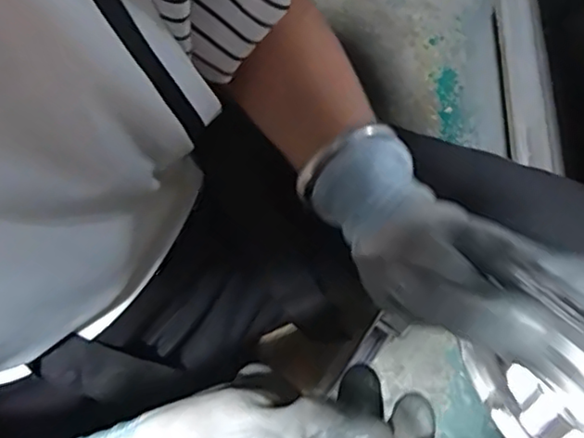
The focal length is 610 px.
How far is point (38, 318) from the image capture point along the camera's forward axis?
328 millimetres

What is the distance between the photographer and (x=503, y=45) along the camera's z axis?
3.181ft

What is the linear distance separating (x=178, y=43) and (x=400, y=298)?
158 millimetres

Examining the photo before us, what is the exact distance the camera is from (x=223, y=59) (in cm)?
31.2

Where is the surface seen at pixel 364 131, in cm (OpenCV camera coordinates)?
(3.8, -4.5, 30.1)

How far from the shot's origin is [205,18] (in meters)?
0.29

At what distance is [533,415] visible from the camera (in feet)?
0.73

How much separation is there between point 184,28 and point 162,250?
169mm

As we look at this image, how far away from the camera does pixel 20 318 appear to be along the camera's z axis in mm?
316

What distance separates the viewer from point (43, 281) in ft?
1.02

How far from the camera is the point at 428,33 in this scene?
4.038ft

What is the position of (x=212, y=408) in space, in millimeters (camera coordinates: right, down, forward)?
(-26, 68, 248)

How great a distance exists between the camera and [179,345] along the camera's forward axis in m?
0.47

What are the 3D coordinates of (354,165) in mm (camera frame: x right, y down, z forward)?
(31, -26, 289)

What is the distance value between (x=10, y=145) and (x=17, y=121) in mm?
12
